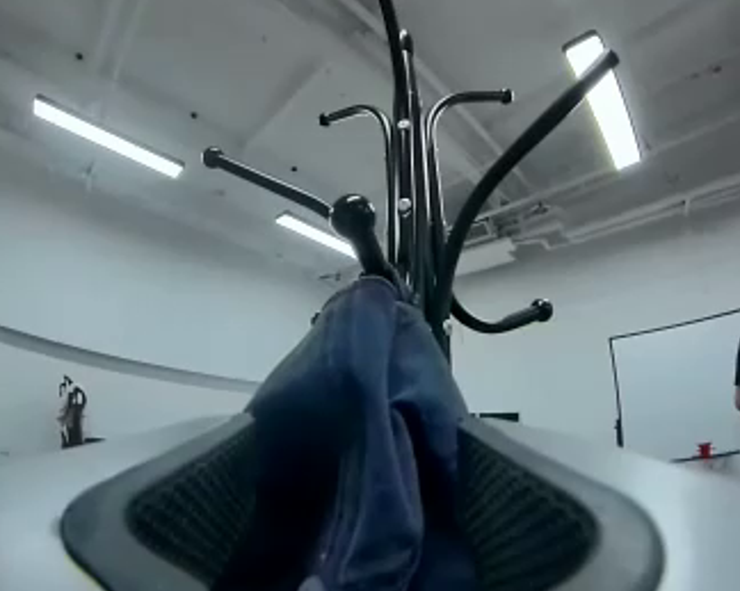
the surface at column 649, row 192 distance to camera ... 2.6 m.
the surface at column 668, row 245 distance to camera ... 2.6 m.
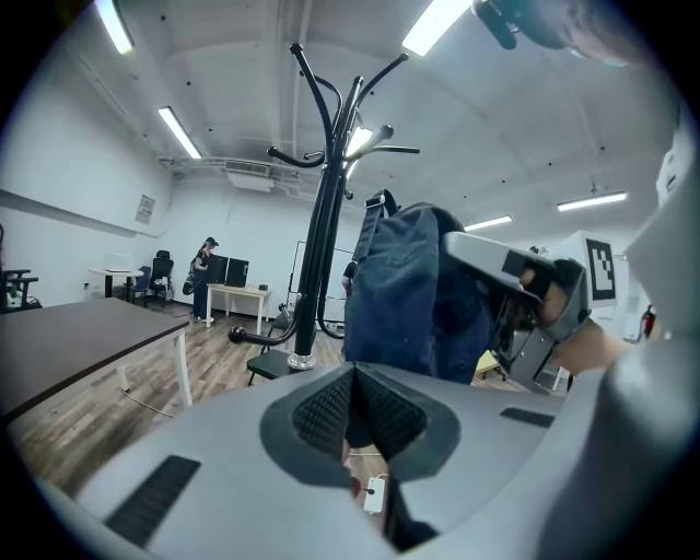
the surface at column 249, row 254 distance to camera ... 3.2 m.
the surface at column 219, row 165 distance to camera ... 2.4 m.
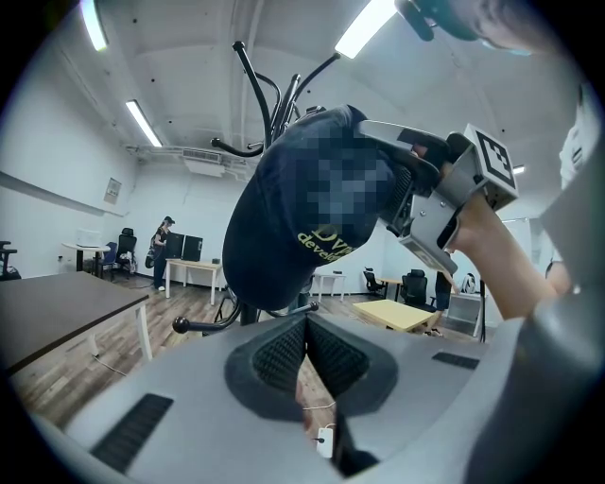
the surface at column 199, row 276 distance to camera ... 3.0 m.
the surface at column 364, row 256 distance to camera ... 4.5 m.
